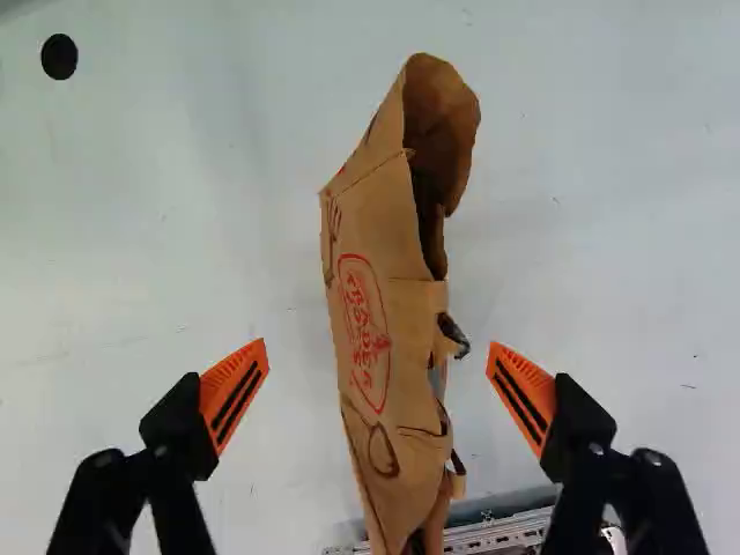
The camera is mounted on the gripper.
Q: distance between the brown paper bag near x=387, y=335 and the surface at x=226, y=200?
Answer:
~408 mm
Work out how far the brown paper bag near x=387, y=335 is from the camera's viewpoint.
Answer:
~221 mm
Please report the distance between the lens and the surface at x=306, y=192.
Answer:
~459 mm
